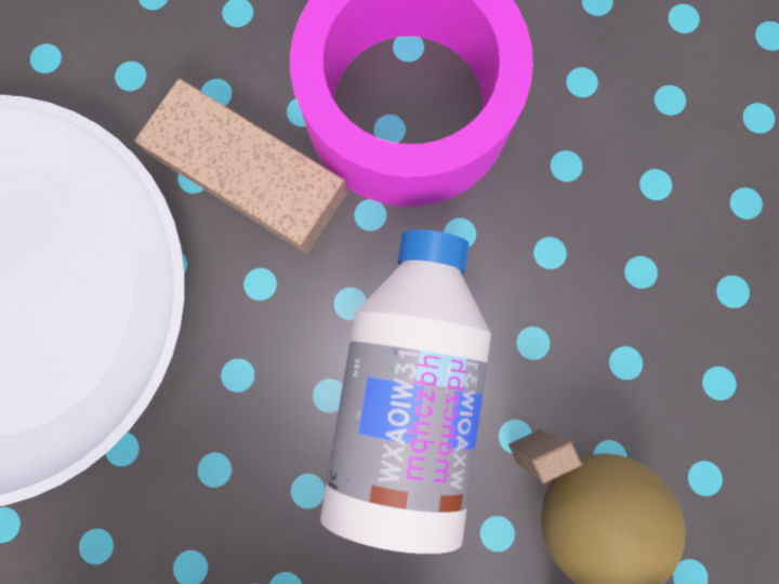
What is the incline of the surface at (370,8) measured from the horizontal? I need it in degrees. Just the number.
90
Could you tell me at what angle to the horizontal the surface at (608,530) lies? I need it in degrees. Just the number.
23
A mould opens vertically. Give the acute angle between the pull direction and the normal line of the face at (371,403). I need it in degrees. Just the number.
32
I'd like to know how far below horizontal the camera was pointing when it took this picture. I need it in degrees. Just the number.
83
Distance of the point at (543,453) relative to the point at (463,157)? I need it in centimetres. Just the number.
12.5
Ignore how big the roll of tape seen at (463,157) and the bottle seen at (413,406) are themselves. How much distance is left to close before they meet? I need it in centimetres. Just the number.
2.0
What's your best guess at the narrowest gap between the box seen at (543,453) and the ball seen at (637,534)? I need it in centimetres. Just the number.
0.5
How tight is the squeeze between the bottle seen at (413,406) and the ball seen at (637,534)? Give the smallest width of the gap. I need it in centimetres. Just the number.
3.3
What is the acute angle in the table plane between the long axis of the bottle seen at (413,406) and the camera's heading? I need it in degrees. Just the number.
11
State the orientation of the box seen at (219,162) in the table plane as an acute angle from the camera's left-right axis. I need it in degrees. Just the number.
32
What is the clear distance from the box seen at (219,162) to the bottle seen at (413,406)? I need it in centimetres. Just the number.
3.7
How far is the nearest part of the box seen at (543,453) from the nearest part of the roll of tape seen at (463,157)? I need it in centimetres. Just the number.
11.9
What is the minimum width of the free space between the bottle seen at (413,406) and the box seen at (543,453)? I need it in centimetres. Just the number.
1.9
